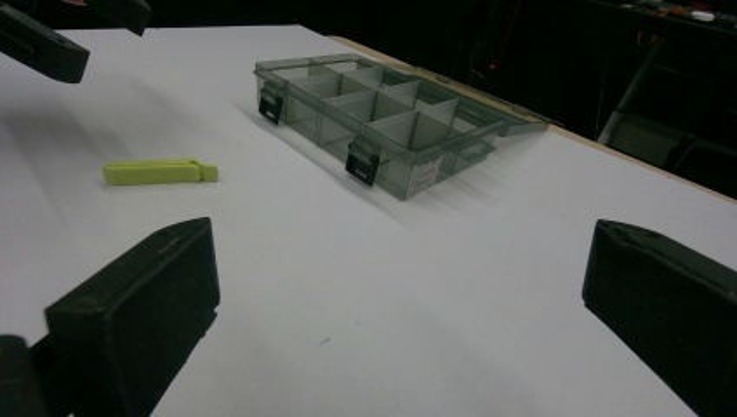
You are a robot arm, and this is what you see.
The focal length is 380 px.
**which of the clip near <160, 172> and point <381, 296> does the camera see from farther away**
clip near <160, 172>

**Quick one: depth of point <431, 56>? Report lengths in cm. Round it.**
169

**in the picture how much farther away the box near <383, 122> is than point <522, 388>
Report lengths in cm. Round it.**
11

